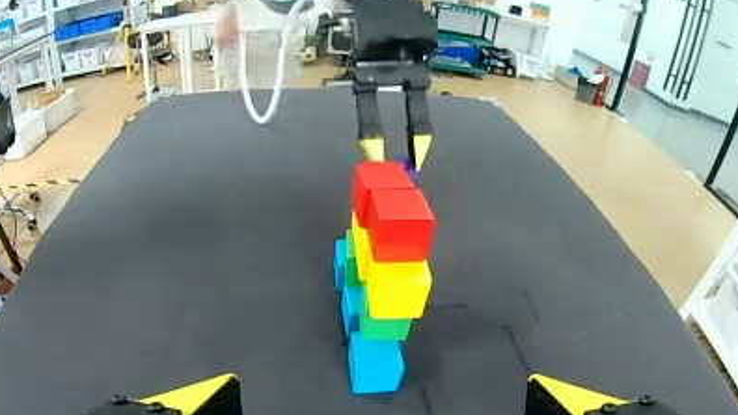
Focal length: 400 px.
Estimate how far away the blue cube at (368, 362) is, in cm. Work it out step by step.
Physical span ≈ 3.3 cm
Edges: (349, 362), (403, 362)
Span in the image = 403 - 349 = 54 px
Distance = focal length × physical span / span in the image = 400 × 3.3 / 54 = 24.4 cm
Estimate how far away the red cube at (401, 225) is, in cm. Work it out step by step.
Physical span ≈ 3.9 cm
Edges: (401, 190), (401, 261)
Span in the image = 261 - 190 = 71 px
Distance = focal length × physical span / span in the image = 400 × 3.9 / 71 = 22.0 cm
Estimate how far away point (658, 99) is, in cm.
336.9
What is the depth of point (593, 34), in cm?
395.6
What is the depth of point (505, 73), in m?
4.105
